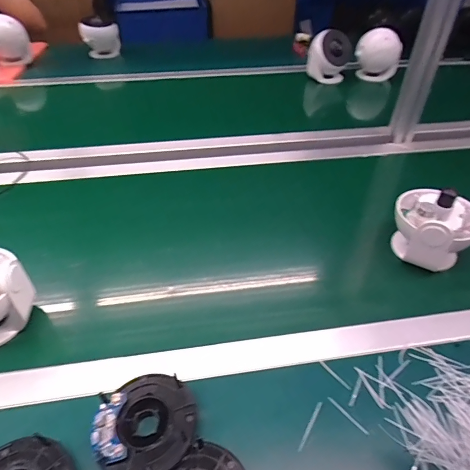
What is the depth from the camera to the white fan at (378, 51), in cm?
107.0
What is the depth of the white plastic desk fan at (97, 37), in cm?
125.0
